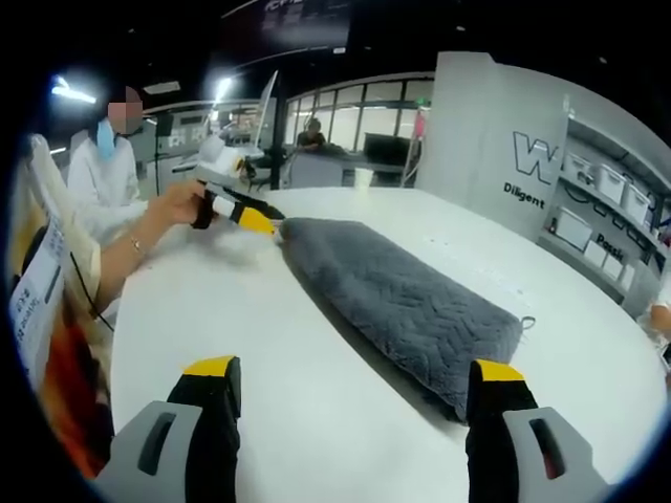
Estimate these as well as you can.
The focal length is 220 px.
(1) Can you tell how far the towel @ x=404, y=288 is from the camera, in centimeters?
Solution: 23.7 cm
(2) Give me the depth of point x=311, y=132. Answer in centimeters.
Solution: 292.8 cm
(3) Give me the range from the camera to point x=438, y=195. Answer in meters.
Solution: 2.561 m
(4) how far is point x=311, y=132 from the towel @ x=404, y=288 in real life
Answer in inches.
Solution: 133.6 in
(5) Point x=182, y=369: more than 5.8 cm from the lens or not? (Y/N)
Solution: Y
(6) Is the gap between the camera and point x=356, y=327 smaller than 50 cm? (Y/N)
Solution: Y
